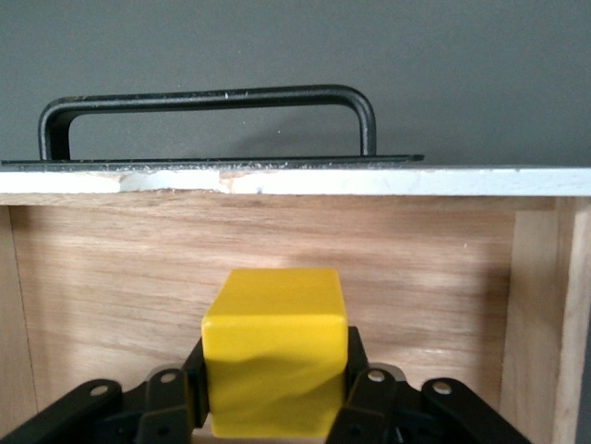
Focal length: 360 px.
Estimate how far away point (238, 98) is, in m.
0.16
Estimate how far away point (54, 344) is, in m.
0.23
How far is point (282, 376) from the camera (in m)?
0.12
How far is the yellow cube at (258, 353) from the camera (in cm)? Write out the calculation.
True span ≈ 4.8 cm
Opposite edges: (204, 353), (346, 353)
Span in the image = 346 - 204 = 142 px
Distance from the camera = focal length × true span / span in the image = 360 × 4.8 / 142 = 12.2 cm
